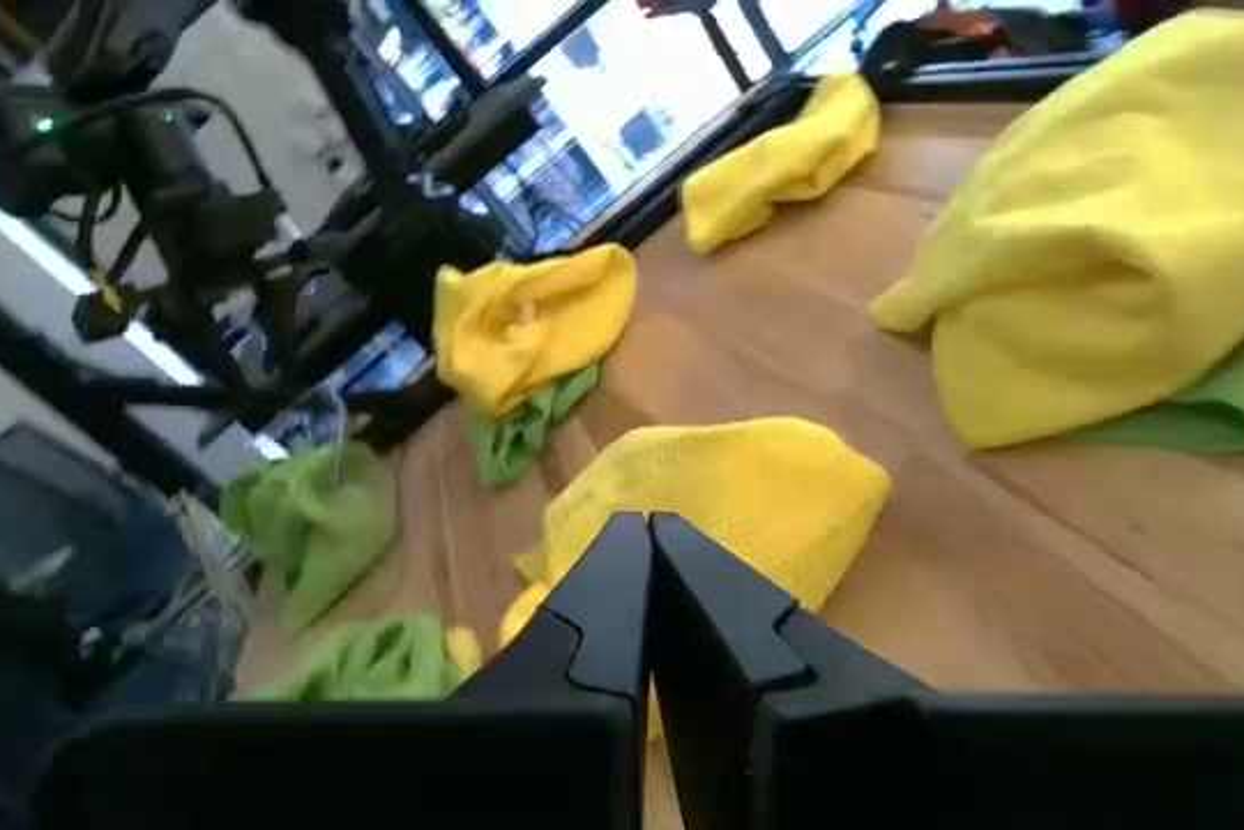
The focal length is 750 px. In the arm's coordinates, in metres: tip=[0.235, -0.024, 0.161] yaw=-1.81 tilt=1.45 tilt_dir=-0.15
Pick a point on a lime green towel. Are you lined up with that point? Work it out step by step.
Lime green towel: pixel (1226, 416)
Where the gripper would land, going straight down: below the picture
Error right in the picture ≈ 0.135 m
Error up in the picture ≈ 0.133 m
Picture right, in the arm's axes = (cos(yaw), sin(yaw)) = (cos(-1.81), sin(-1.81)) = (-0.237, -0.972)
Picture up, in the arm's axes = (-sin(yaw), cos(yaw)) = (0.972, -0.237)
Move = error right × picture right + error up × picture up = 0.135 × (-0.237, -0.972) + 0.133 × (0.972, -0.237) = (0.097, -0.163) m
Goal = tip + move = (0.235, -0.024) + (0.097, -0.163) = (0.332, -0.187) m
Distance to move = √(0.097² + (-0.163)²) = 0.190 m
Lined up (within 0.02 m)? 0.190 ≥ 0.02, so no
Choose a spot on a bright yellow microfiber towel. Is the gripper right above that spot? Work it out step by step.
Bright yellow microfiber towel: pixel (1109, 263)
Where the gripper would land, going straight down: below the picture
Error right in the picture ≈ 0.130 m
Error up in the picture ≈ 0.159 m
Picture right, in the arm's axes = (cos(yaw), sin(yaw)) = (cos(-1.81), sin(-1.81)) = (-0.237, -0.972)
Picture up, in the arm's axes = (-sin(yaw), cos(yaw)) = (0.972, -0.237)
Move = error right × picture right + error up × picture up = 0.130 × (-0.237, -0.972) + 0.159 × (0.972, -0.237) = (0.124, -0.164) m
Goal = tip + move = (0.235, -0.024) + (0.124, -0.164) = (0.359, -0.188) m
Distance to move = √(0.124² + (-0.164)²) = 0.206 m
Lined up (within 0.02 m)? 0.206 ≥ 0.02, so no
